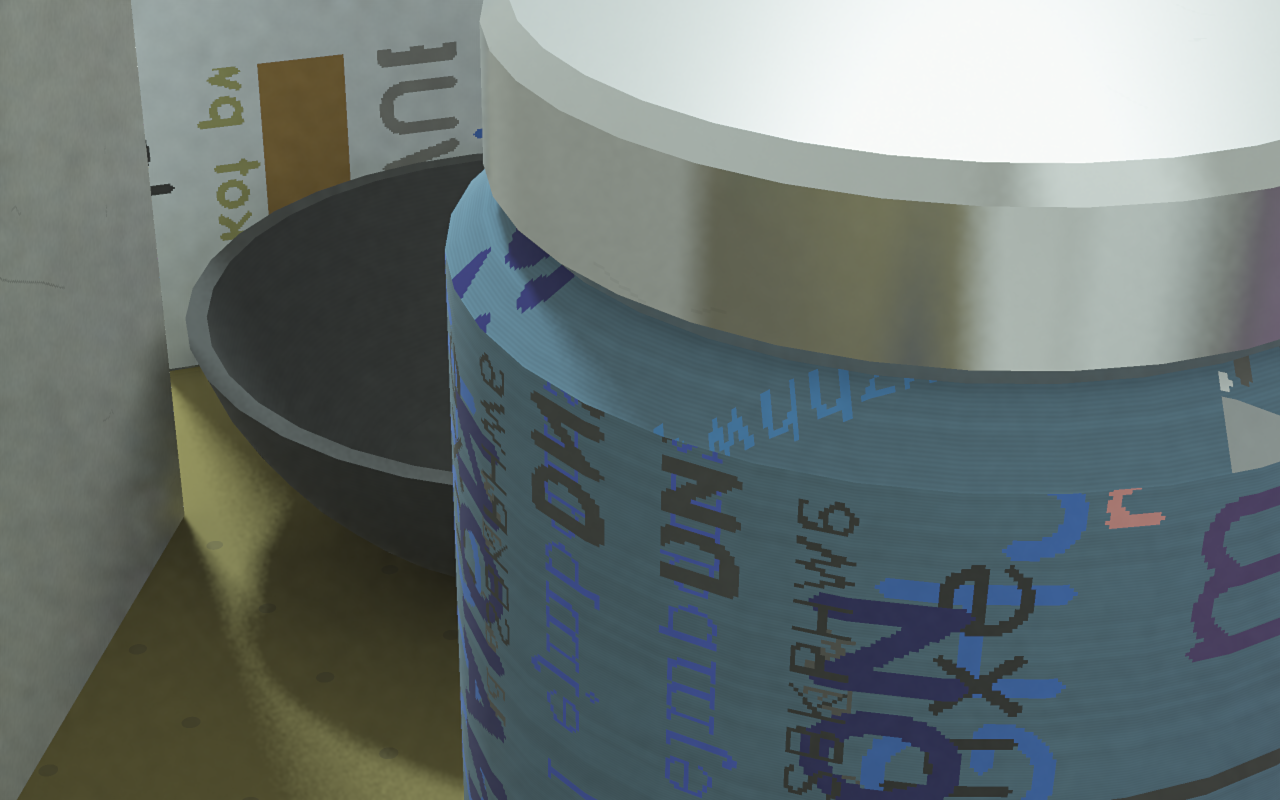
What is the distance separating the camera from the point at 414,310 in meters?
0.361

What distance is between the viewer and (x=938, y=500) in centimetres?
13.8

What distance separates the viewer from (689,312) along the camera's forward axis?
14.1cm

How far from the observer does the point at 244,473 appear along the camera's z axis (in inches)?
13.62

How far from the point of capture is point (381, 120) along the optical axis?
36.7cm

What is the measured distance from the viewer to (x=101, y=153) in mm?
289

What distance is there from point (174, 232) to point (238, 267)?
1.33 inches

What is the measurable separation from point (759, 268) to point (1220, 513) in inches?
1.32

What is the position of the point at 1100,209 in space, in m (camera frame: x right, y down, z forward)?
(0.027, -0.011, 0.131)

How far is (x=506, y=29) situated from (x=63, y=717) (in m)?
0.166

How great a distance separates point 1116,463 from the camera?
0.138 meters

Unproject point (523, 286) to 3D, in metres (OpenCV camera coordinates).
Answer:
(-0.008, -0.008, 0.155)

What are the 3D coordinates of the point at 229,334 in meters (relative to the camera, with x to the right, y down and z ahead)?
(-0.060, -0.010, 0.324)

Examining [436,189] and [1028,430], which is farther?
[436,189]

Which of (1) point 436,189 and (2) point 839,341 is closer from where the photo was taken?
(2) point 839,341

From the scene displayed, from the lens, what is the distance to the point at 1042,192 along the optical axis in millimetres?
131

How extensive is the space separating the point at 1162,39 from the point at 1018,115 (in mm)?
19

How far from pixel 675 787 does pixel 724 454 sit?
2.8 centimetres

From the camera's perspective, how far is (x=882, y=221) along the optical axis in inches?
5.22
